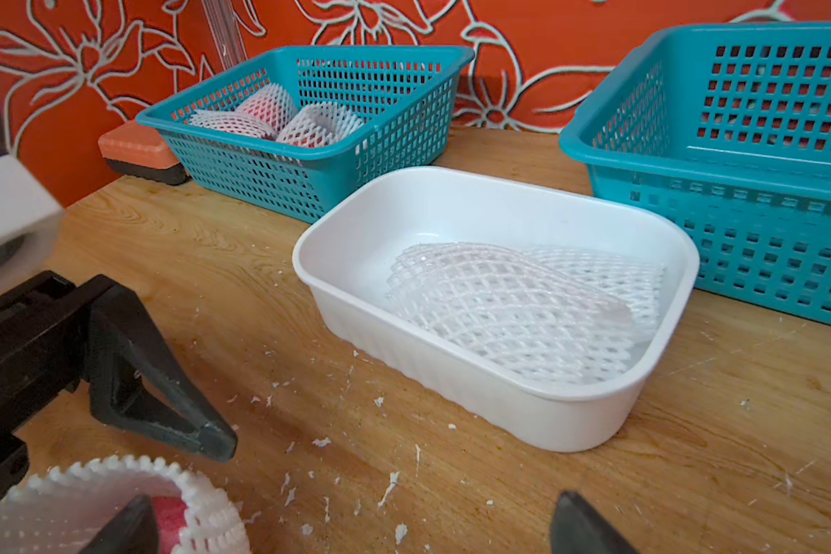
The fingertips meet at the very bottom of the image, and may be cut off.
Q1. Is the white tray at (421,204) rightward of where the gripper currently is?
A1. Yes.

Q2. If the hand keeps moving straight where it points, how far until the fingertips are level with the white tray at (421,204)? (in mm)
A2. 349 mm.

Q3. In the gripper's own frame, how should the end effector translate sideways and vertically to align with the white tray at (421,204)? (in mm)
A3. 56 mm to the right and 75 mm down.

